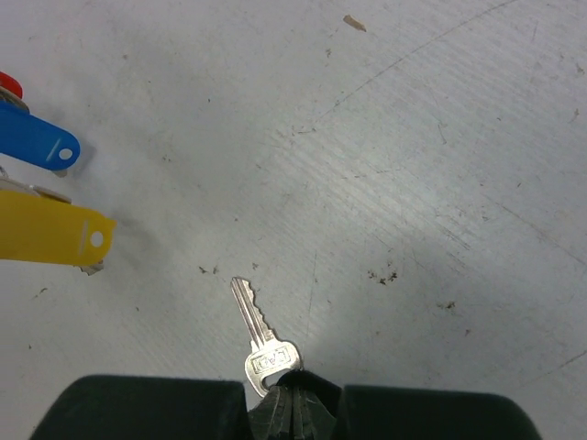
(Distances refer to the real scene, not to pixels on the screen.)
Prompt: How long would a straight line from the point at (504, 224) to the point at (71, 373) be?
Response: 20.7 centimeters

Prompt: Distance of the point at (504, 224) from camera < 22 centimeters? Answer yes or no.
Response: yes

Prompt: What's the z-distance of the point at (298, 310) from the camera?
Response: 14.9 centimeters

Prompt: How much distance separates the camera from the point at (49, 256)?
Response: 13.4 centimeters

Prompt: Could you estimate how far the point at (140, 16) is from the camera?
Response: 18.5 centimeters

